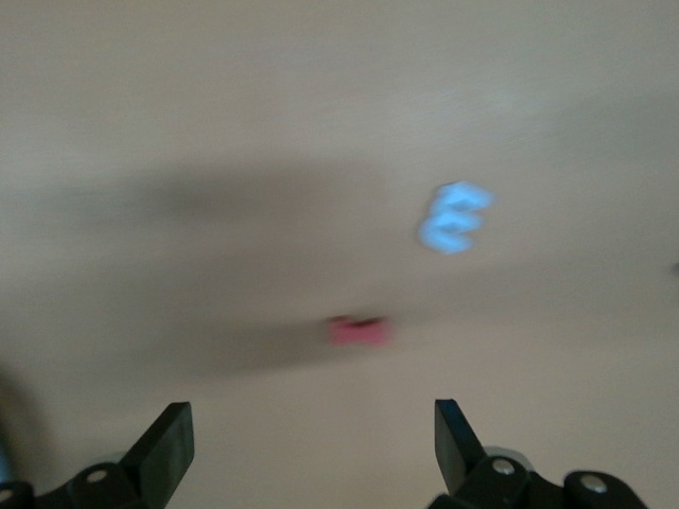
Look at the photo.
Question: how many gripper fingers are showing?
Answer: Two

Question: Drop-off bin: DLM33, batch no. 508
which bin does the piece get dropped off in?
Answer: Bin DLM33

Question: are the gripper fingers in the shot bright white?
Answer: No, the gripper fingers are black.

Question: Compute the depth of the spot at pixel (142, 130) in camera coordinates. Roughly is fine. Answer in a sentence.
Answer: The depth of the spot at pixel (142, 130) is 22 centimetres.

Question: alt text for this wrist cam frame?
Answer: Blurry view of a pale surface with two small colorful pieces on it and dark gripper fingers at the bottom.

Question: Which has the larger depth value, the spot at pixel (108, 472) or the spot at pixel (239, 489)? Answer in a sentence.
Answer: Seen from the camera, of the spot at pixel (108, 472) and the spot at pixel (239, 489) the further one is the spot at pixel (239, 489).

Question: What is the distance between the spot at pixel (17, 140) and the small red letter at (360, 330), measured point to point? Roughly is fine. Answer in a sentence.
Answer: A string stretched from the spot at pixel (17, 140) to the small red letter at (360, 330) would measure 22 centimetres.

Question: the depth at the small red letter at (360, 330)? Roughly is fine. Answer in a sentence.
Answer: The distance from the camera to the small red letter at (360, 330) is 25 centimetres.

